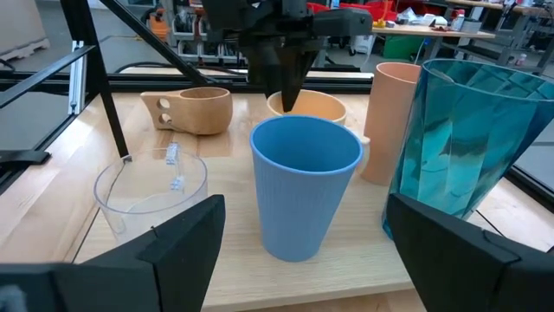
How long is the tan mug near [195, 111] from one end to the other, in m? 0.144 metres
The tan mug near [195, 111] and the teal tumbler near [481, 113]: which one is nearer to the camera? The teal tumbler
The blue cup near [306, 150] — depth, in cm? 24.8 centimetres
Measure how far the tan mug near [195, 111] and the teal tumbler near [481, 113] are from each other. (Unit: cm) 39.0 centimetres
